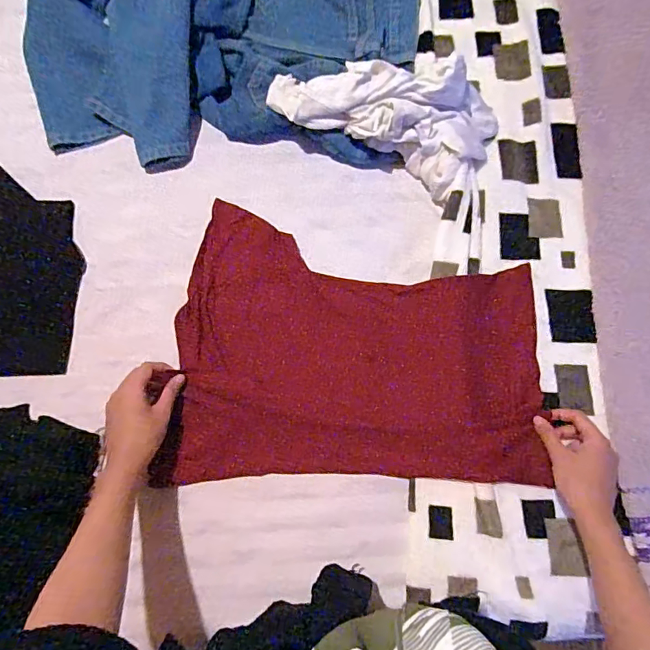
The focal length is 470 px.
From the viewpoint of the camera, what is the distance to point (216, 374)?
558mm

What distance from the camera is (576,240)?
0.579 m

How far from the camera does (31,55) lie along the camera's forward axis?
25.04 inches

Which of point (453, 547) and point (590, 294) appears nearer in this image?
point (453, 547)

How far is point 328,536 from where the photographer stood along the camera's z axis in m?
0.511

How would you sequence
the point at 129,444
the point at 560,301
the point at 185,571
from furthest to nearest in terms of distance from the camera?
1. the point at 560,301
2. the point at 185,571
3. the point at 129,444

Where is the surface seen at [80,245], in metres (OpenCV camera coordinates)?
(-0.304, -0.098, 0.593)

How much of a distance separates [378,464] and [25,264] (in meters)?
0.506

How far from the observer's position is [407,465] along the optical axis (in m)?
0.527

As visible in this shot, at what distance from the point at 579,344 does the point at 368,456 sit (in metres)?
0.283

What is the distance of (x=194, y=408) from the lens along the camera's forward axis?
1.795 ft

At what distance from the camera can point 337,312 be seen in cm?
57.7

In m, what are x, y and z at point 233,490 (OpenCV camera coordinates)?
(-0.102, 0.186, 0.521)

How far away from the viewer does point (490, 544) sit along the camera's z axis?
498mm

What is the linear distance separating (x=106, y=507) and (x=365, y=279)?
0.367m

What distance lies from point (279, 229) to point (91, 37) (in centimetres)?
34.7

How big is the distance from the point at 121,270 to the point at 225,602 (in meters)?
0.399

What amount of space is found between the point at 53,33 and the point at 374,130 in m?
0.442

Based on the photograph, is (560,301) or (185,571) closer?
(185,571)

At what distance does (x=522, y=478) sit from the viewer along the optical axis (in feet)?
1.690

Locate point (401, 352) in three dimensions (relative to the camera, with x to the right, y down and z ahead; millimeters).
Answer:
(92, 33, 561)

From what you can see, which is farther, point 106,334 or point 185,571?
point 106,334

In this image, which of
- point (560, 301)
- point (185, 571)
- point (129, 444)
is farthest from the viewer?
point (560, 301)
